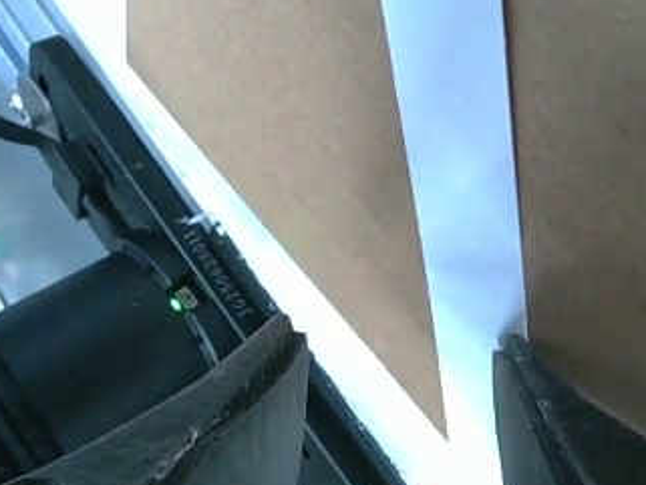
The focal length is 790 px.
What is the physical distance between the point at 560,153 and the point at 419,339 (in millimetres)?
70

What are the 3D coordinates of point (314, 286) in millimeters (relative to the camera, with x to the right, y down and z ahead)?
(-2, 11, 202)

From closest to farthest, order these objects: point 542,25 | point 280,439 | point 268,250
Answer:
point 542,25 → point 280,439 → point 268,250

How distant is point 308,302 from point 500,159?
0.312 ft

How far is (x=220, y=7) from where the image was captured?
0.172 metres

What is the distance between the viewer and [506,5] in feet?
0.357

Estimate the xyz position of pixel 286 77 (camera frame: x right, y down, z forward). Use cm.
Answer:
(-0.7, -3.4, 16.5)

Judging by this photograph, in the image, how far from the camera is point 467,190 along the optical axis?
0.443ft

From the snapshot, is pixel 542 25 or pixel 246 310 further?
pixel 246 310

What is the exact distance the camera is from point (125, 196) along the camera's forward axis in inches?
10.28

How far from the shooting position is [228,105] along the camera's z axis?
19.2 centimetres

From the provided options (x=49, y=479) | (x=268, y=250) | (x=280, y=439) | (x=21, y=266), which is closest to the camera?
(x=49, y=479)

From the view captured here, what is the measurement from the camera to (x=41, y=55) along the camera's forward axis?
26.0cm

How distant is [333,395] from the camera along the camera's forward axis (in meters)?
0.229

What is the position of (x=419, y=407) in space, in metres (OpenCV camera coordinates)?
(0.024, 0.040, 0.190)

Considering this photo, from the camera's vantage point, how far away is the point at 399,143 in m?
0.145

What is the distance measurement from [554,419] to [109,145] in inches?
7.35

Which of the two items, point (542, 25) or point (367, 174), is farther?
point (367, 174)

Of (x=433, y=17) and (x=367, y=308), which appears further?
(x=367, y=308)

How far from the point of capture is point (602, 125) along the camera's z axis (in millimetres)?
105

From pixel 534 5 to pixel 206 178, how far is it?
13.4 cm

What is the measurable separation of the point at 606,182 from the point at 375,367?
0.101 m

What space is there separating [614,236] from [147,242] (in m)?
0.174
